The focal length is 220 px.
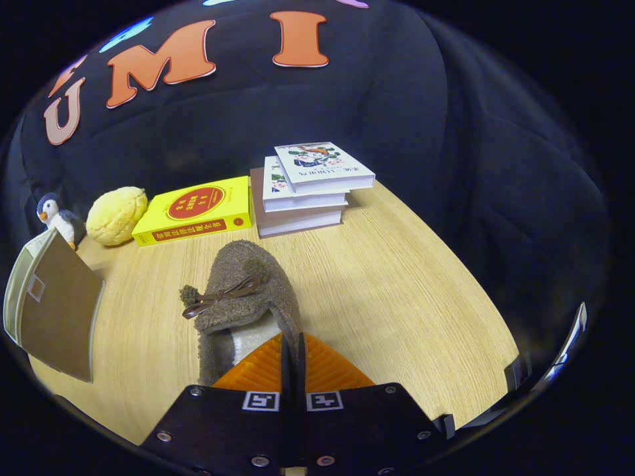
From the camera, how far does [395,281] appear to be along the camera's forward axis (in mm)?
300

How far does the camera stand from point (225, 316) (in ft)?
0.401

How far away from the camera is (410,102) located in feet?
1.818

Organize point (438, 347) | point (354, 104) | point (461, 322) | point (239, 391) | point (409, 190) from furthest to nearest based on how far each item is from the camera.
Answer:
point (409, 190)
point (354, 104)
point (461, 322)
point (438, 347)
point (239, 391)

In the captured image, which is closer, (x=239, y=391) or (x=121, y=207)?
(x=239, y=391)

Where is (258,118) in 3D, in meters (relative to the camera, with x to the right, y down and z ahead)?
(-0.155, -0.396, 0.514)

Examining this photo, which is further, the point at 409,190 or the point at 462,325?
the point at 409,190

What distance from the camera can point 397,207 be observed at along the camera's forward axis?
476 mm

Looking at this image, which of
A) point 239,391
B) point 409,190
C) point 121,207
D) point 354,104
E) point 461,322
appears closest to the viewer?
point 239,391

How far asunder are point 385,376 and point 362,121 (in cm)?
74.4

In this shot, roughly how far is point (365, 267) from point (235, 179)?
0.396 metres

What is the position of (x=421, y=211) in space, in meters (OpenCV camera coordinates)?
(0.462, -0.138, 0.883)

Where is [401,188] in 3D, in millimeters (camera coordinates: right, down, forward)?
(334, -224, 798)

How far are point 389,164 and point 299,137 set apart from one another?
346 millimetres

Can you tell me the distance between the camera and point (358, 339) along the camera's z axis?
22.8 cm

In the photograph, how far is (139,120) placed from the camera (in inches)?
14.59

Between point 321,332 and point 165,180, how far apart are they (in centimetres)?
66.9

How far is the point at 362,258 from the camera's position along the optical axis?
0.343m

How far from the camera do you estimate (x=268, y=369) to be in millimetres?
88

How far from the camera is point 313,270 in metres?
0.323

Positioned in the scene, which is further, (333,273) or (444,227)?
(444,227)

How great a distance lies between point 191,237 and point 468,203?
87.2 cm

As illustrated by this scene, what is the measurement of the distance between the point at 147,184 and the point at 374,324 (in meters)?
0.761
